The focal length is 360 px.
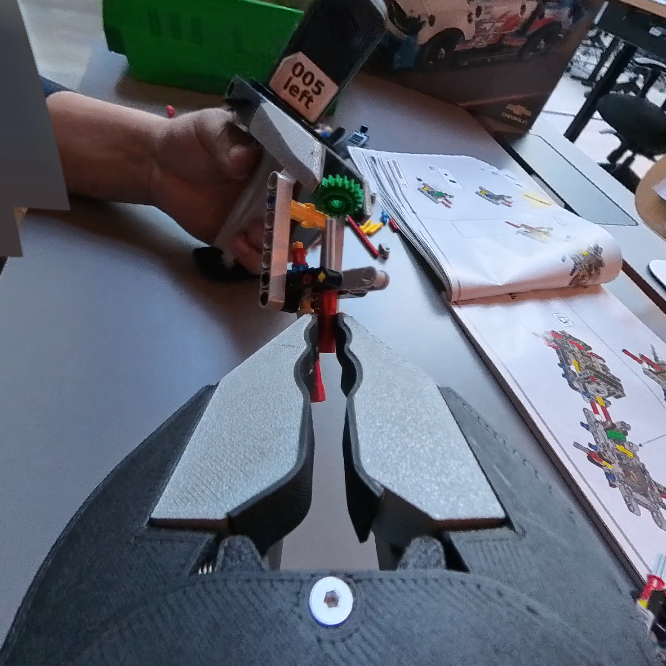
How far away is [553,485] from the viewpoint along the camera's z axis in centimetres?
22.8

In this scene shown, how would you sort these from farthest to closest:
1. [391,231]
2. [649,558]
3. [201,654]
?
1. [391,231]
2. [649,558]
3. [201,654]

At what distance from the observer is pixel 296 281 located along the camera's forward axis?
0.468 ft

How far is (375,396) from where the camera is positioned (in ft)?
0.302

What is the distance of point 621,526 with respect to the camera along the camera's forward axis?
211 mm

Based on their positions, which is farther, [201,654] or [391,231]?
[391,231]

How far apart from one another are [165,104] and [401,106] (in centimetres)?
36.2

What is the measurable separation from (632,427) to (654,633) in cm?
14.3

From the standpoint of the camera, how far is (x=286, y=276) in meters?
0.145

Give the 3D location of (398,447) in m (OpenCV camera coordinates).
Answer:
(0.014, 0.025, 0.077)

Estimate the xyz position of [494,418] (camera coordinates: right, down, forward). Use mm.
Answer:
(113, 60, 252)

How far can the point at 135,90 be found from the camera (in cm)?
45.9

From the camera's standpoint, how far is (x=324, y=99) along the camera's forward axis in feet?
0.876

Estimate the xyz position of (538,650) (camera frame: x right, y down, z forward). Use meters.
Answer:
(0.026, 0.040, 0.043)

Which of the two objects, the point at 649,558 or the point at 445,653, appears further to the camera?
the point at 649,558

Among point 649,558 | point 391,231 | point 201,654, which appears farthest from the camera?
point 391,231

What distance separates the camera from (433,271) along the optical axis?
34.6 centimetres

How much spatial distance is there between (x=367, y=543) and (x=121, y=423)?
0.149 meters

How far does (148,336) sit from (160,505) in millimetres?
198

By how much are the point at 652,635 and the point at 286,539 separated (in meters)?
0.175

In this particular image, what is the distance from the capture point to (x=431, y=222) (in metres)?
0.385

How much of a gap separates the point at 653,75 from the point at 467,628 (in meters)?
3.038
